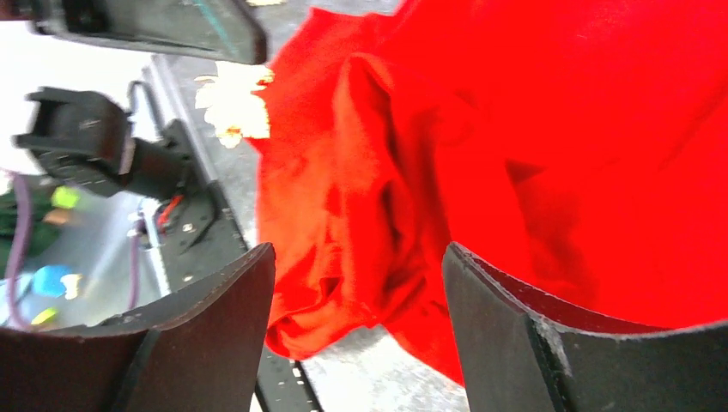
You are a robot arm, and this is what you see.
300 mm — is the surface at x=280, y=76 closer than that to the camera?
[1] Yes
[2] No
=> 2
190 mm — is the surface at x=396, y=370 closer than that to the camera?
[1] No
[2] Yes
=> 1
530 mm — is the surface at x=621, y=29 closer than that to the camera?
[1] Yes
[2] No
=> 1
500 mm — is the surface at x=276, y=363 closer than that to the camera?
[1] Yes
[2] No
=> 1
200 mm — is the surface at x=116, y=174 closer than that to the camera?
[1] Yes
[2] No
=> 2
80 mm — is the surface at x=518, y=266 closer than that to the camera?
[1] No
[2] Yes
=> 1
